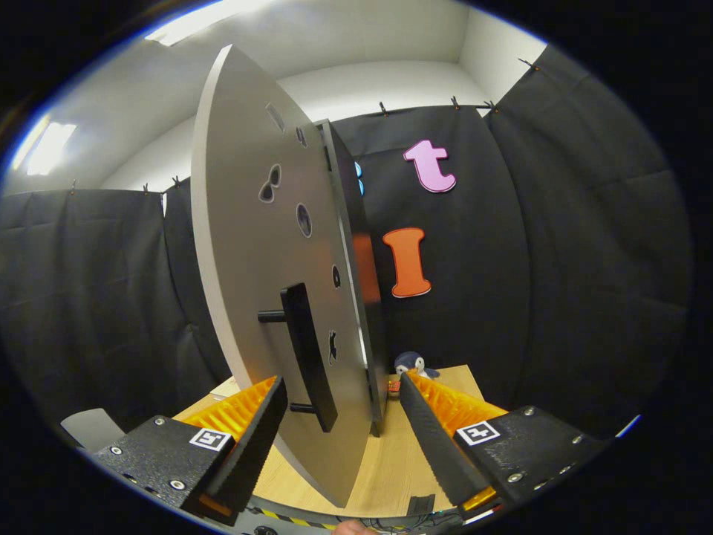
What's the distance between the spot at 402,333 and the small stuffed penguin toy @ 413,364? 283 mm
Which is the more faraway one, the spot at 435,276 or the small stuffed penguin toy @ 413,364? the spot at 435,276
At what distance from the camera does the spot at 526,325 appear? 804 mm
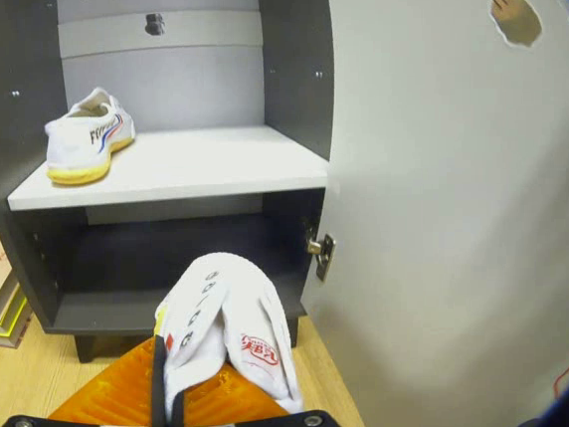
What's the distance between the spot at 268,150 and the white shelf @ 212,171? 105 mm
Which is the more faraway one, the yellow sole @ 81,175 or the white shelf @ 212,171? the white shelf
At what distance from the camera does the spot at 9,283 appear? 344 mm
